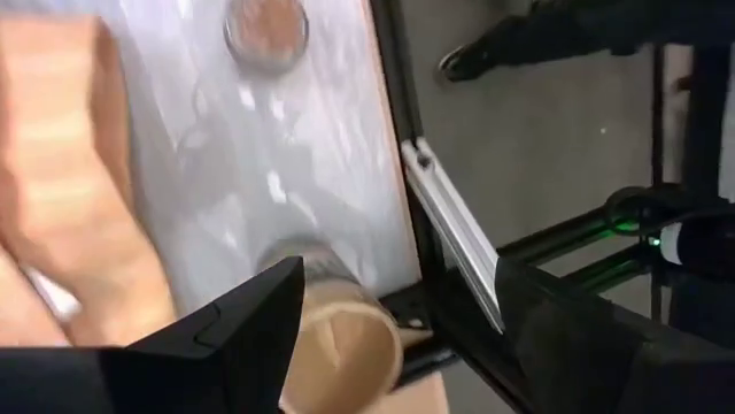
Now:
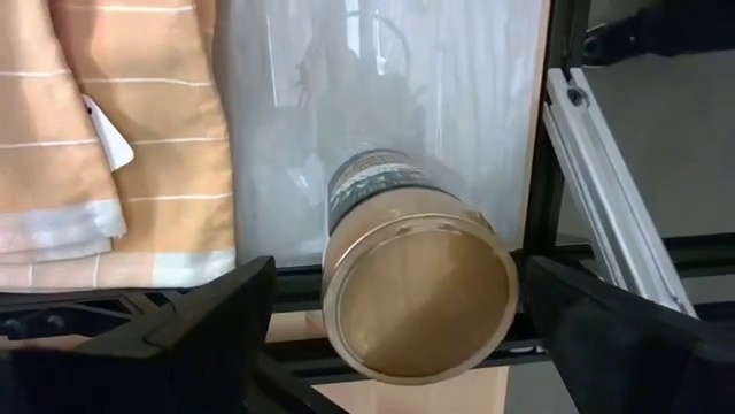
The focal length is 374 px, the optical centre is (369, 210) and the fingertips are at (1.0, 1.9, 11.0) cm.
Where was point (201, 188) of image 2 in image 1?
[146, 312]
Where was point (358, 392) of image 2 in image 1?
out of view
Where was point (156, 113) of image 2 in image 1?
[89, 257]
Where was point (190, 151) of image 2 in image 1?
[128, 282]
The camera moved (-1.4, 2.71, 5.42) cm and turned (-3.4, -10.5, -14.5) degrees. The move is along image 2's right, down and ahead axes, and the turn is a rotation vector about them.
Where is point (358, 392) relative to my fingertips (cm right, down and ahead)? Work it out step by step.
Same point in image 1: out of view, so can't triangulate
Depth ≈ 24.4 cm
Right of the camera = (x - centre x) · depth / focal length = (358 - 369) · 24.4 / 374 = -0.7 cm
Down from the camera = (y - centre y) · depth / focal length = (392 - 210) · 24.4 / 374 = 11.9 cm
Offset = (right, down, depth) - fingertips = (-0.7, 11.9, 24.4) - (1.0, 1.9, 11.0) = (-1.7, 10.0, 13.4) cm
Is that point where the fingertips would close? no
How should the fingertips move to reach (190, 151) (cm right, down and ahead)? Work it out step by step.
Same point in image 1: (128, 282)
Lens distortion: small
Corrected for the turn = (128, 282) rotated by (3.4, 10.5, 14.5) degrees = (210, 206)
Disparity in y = 206 - 151 = 55 px
Pixels from centre = 206 - 210 = -4 px
Depth = (focal length · move down - pixels from centre · move ahead) / disparity = (374 · 2.71 - (-4) · 5.42) / 55 = (1013.54 - (-21.68)) / 55 = 1035.22 / 55 = 18.8 cm
Right of the camera ≈ -9.1 cm
Down from the camera ≈ -3.0 cm
Offset = (right, down, depth) - fingertips = (-9.1, -3.0, 18.8) - (1.0, 1.9, 11.0) = (-10.1, -4.9, 7.8) cm
Is that point where the fingertips would close? no
